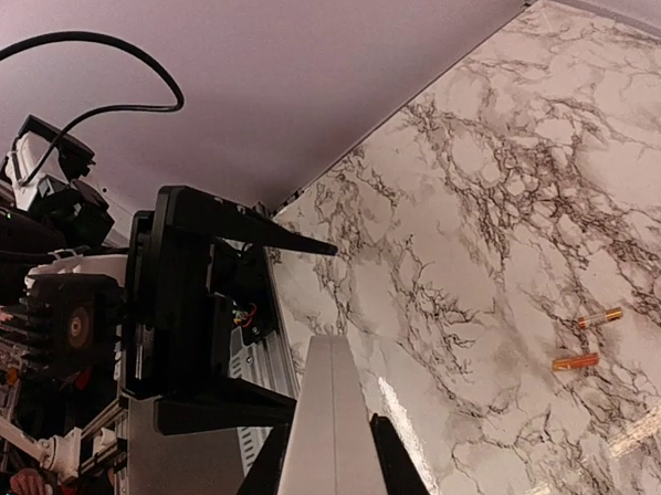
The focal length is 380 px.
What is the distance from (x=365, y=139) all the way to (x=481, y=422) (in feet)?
1.65

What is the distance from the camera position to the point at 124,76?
20.98 inches

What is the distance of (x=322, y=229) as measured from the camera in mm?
605

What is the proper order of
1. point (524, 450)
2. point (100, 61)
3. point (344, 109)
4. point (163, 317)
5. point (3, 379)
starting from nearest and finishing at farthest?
point (163, 317) → point (524, 450) → point (100, 61) → point (344, 109) → point (3, 379)

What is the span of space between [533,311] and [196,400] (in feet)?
1.01

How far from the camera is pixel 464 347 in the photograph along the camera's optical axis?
0.36 metres

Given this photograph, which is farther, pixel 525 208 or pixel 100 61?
pixel 100 61

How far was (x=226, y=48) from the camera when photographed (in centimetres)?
55.6

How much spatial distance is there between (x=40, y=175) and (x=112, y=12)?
37.0cm

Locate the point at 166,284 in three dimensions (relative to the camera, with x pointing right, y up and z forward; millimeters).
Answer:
(-79, -18, 172)

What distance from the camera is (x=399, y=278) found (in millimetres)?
459

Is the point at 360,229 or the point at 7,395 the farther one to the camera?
the point at 7,395

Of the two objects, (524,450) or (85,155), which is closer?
(524,450)

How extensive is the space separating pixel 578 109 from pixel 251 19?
0.51 metres

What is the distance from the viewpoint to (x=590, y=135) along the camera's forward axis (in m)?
0.37

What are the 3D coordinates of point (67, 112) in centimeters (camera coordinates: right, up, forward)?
(-46.2, 23.9, 53.3)

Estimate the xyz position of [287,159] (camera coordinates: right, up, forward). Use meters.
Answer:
(-0.082, 0.170, 0.724)

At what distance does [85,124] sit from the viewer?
0.56m

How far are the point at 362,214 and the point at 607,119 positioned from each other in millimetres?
367

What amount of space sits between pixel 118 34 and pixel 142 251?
52.8cm

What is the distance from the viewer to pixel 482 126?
489mm

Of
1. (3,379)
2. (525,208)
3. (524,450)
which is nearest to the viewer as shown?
(524,450)

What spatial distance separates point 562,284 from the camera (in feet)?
1.06
